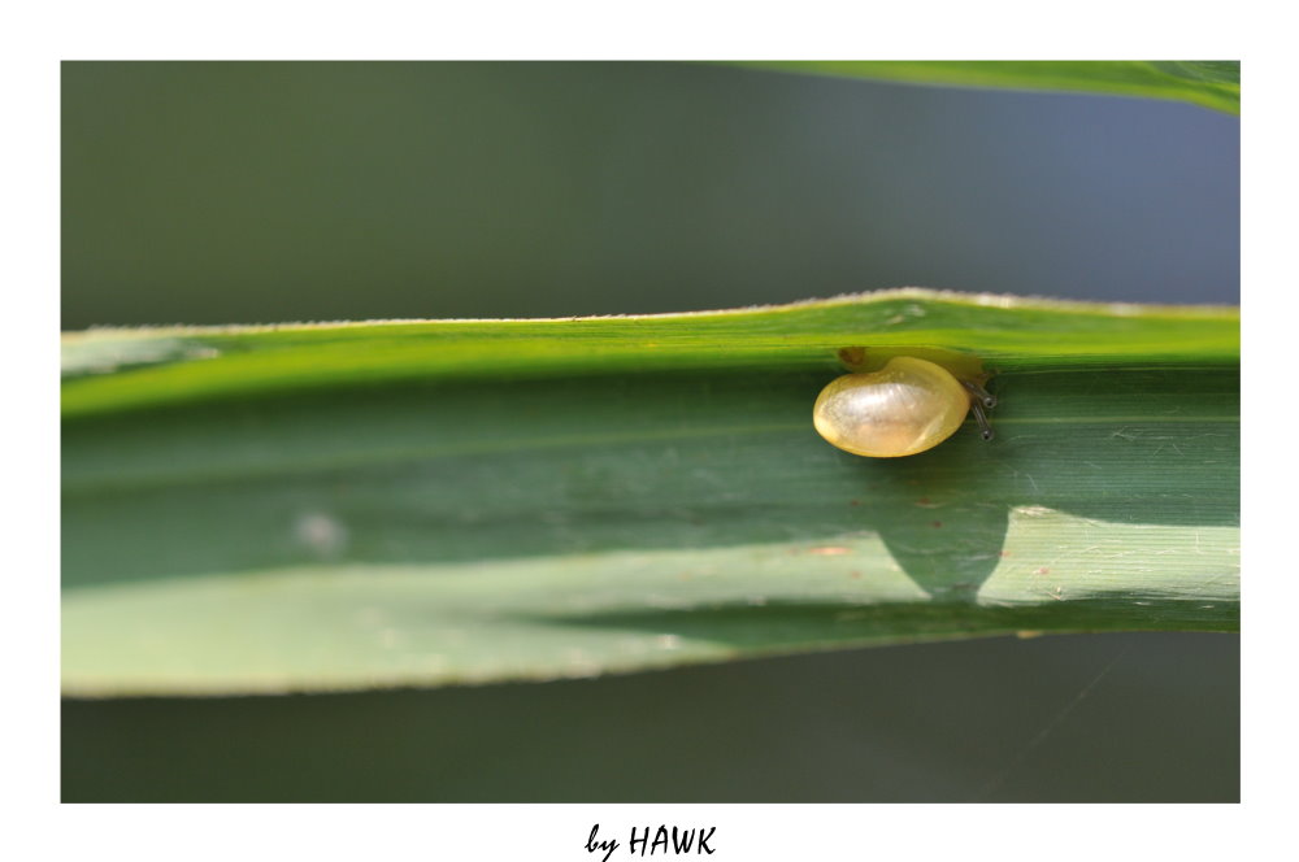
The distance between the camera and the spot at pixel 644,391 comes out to 6.9cm.
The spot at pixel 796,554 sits 6.8cm from the camera.
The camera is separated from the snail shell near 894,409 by 6.0cm.
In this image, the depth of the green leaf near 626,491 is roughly 7.1cm.
